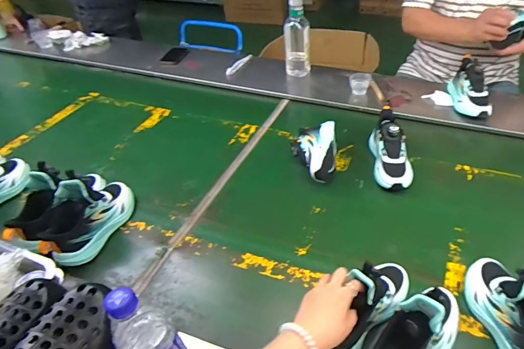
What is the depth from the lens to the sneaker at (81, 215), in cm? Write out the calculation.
Edges: (98, 175), (62, 266)
True size across the line of sight ≈ 19.6 cm
Size in pixels = √((98 - 62)² + (266 - 175)²) = 98 px
Focal length ≈ 360 px
Distance = focal length · true size / size in pixels = 360 · 19.6 / 98 = 72.0 cm
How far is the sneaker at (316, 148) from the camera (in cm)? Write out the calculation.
Edges: (323, 122), (323, 183)
True size across the line of sight ≈ 15.4 cm
Size in pixels = 183 - 122 = 61 px
Distance = focal length · true size / size in pixels = 360 · 15.4 / 61 = 90.9 cm
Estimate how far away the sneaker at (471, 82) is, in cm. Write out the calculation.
Edges: (465, 55), (483, 118)
True size across the line of sight ≈ 19.1 cm
Size in pixels = √((483 - 465)² + (118 - 55)²) = 66 px
Distance = focal length · true size / size in pixels = 360 · 19.1 / 66 = 104.2 cm
